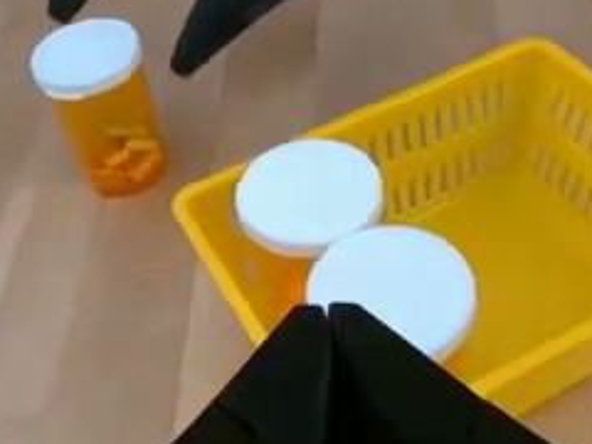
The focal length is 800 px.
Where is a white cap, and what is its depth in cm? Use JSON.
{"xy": [393, 270], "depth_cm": 21.1}
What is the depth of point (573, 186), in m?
0.296
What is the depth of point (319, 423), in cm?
7.1
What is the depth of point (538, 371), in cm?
20.9
